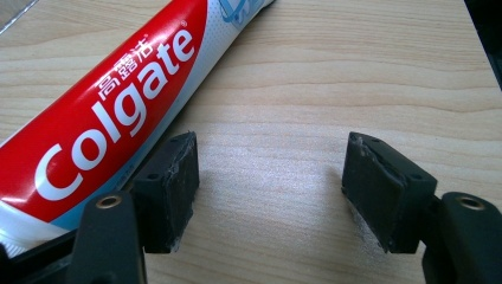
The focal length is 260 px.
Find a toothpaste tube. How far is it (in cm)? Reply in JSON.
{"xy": [72, 156], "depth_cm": 7.4}
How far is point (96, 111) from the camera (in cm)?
7.8
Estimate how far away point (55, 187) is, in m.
0.072
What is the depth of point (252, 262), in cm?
9.3
